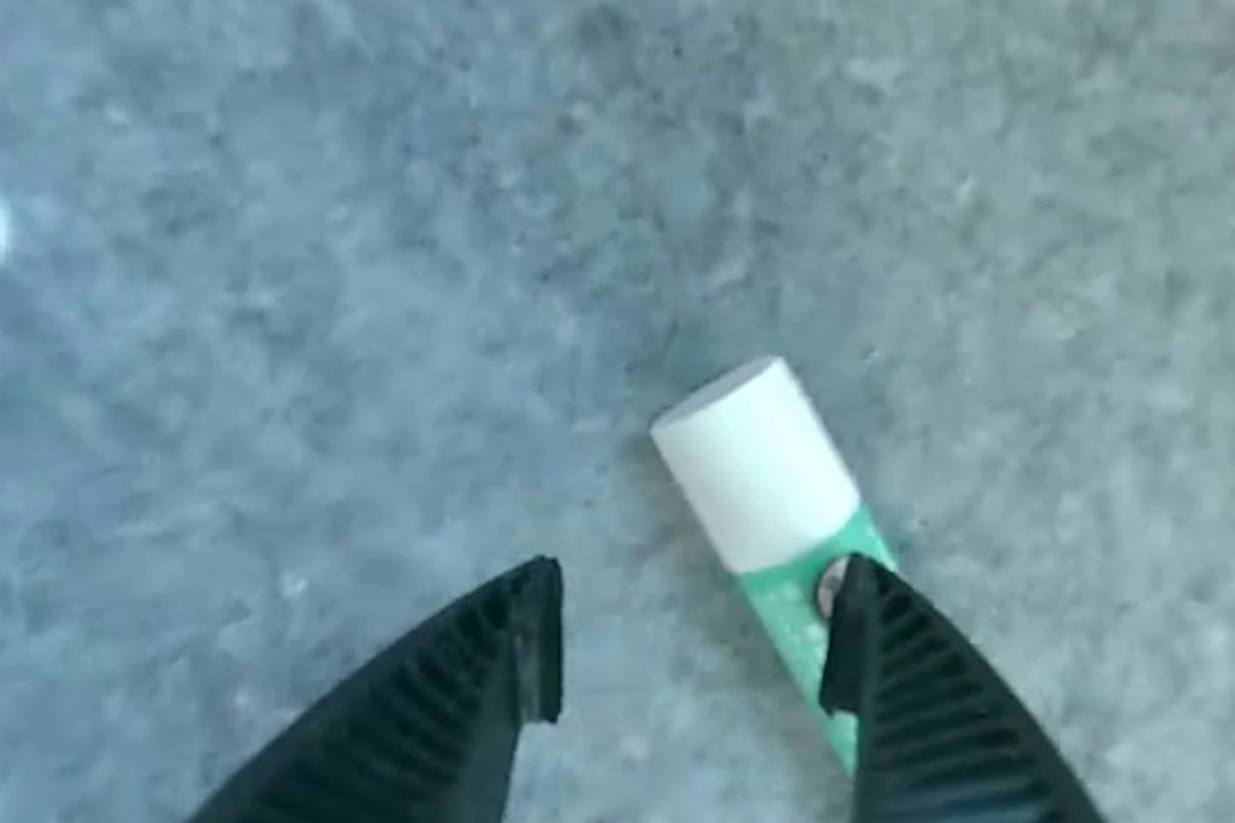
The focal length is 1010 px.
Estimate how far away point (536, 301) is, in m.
0.13
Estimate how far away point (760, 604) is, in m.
0.14
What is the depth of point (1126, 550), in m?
0.15
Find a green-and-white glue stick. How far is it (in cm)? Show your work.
Location: (754, 460)
Edges: (747, 594), (872, 524)
Span in pixels = sqrt((872 - 747)**2 + (594 - 524)**2) = 143 px
True span ~ 1.9 cm
Depth = focal length * true span / span in pixels = 1010 * 1.9 / 143 = 13.4 cm
